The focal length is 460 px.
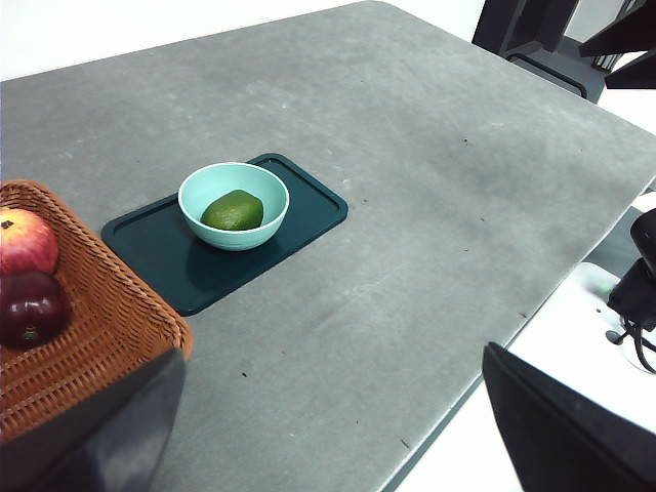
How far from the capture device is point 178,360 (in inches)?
4.67

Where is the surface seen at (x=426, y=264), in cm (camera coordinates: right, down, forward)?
(11.1, 2.2, 56.6)

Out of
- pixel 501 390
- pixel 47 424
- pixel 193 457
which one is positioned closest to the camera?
pixel 47 424

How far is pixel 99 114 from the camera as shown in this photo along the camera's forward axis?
675 mm

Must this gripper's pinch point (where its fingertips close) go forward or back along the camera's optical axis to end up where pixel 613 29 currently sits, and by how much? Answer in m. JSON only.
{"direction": "forward", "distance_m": 0.186}

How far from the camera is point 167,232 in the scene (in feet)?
1.76

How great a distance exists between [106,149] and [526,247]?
1.880ft

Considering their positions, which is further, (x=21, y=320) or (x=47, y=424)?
(x=21, y=320)

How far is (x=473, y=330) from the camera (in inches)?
20.00

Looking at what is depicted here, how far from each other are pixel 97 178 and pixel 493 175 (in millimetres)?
556

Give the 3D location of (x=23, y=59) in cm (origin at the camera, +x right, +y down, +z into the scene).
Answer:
(-46.9, -28.0, 69.7)

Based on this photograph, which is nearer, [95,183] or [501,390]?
[501,390]

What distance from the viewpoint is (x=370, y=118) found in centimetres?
77.9

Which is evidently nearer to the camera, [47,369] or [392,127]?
[47,369]

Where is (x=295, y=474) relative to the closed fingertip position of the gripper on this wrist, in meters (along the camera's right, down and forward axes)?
(-0.034, 0.156, 0.258)

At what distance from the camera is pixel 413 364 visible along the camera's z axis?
46.8 cm

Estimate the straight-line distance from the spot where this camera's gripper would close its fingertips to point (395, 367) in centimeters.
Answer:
35.5

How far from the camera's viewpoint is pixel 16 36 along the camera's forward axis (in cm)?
67.0

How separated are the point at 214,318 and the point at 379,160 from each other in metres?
0.36

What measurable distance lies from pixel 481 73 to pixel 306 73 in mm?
370

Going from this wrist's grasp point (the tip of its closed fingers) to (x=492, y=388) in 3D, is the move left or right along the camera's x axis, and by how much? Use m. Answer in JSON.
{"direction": "right", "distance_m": 0.038}

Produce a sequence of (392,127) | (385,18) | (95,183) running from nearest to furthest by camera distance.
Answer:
1. (95,183)
2. (392,127)
3. (385,18)

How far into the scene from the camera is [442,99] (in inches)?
33.84

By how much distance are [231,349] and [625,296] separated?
1.475ft

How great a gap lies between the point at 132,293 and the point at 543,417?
38.6cm

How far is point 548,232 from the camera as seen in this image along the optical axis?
64.4 cm

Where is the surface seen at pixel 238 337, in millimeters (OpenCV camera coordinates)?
(-96, 90, 459)
